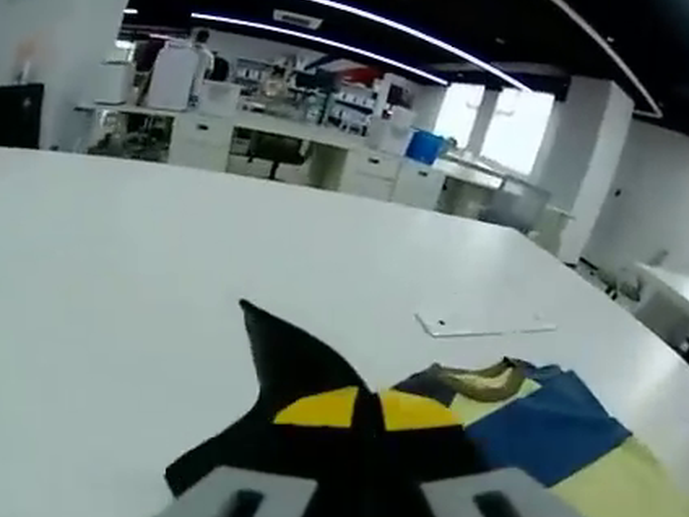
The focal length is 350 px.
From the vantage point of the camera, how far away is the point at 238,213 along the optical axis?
2.082 ft

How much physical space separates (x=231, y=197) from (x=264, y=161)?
115.41 inches

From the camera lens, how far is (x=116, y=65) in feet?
5.15

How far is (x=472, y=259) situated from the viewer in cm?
74.8

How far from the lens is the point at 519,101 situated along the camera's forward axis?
17.383ft

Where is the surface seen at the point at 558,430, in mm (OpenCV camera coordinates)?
(232, 194, 290)

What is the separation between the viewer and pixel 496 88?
5.52m

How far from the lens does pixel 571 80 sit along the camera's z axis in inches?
142.14

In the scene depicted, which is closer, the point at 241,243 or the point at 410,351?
the point at 410,351

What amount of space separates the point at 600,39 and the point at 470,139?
141.67 inches

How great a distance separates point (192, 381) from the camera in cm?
26.5

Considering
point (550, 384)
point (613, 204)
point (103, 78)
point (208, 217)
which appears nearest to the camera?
point (550, 384)

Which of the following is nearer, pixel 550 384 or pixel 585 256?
pixel 550 384

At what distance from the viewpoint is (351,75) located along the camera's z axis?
5586 mm

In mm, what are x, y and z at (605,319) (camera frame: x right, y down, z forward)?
(614, 152, 631)

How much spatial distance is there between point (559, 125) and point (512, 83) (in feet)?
6.47

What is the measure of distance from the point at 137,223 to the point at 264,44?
250.31 inches

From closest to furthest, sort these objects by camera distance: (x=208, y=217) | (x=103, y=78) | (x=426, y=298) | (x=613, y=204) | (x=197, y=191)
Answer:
(x=426, y=298)
(x=208, y=217)
(x=197, y=191)
(x=103, y=78)
(x=613, y=204)

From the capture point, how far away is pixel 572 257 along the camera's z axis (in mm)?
3992

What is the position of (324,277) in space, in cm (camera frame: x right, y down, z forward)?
(-3.0, 2.7, 50.1)

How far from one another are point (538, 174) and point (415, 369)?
16.958 feet

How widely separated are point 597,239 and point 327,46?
5.79m

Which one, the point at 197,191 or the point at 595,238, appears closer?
the point at 197,191
